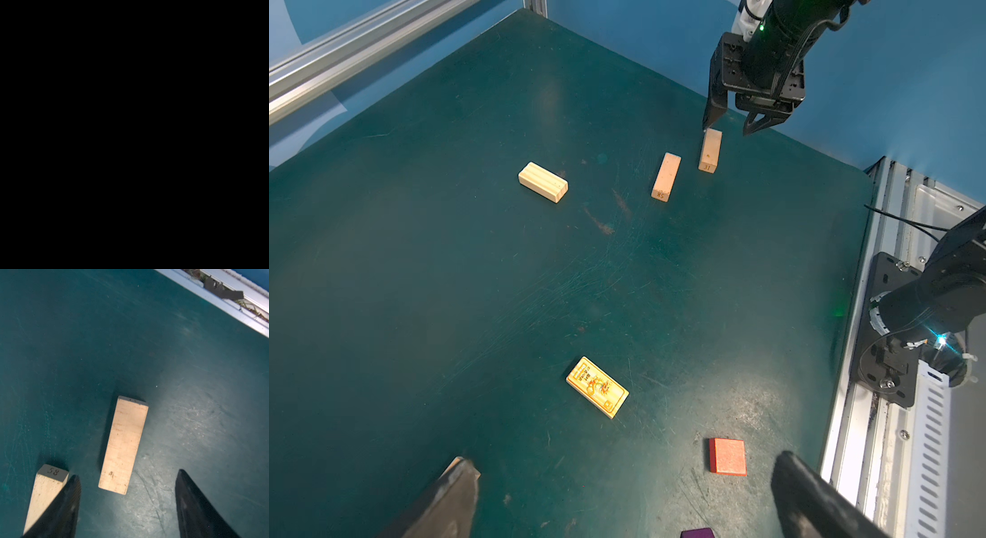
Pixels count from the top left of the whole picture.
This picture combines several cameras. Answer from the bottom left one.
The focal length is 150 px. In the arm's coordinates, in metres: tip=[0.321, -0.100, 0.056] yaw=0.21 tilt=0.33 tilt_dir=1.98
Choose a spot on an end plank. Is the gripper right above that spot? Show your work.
End plank: pixel (122, 445)
Spot straight below the gripper: (122, 455)
Offset right in the picture: about 0.001 m
Offset up in the picture: about 0.008 m
Picture right, in the arm's axes = (cos(yaw), sin(yaw)) = (cos(0.21), sin(0.21)) = (0.978, 0.208)
Picture up, in the arm's axes = (-sin(yaw), cos(yaw)) = (-0.208, 0.978)
Move = offset right * picture right + offset up * picture up = 0.001 * (0.978, 0.208) + 0.008 * (-0.208, 0.978) = (-0.001, 0.008) m
Goal = tip + move = (0.321, -0.100) + (-0.001, 0.008) = (0.320, -0.092) m
Distance to move = sqrt((-0.001)^2 + 0.008^2) = 0.008 m
Lined up (within 0.02 m)? 0.008 < 0.02, so yes
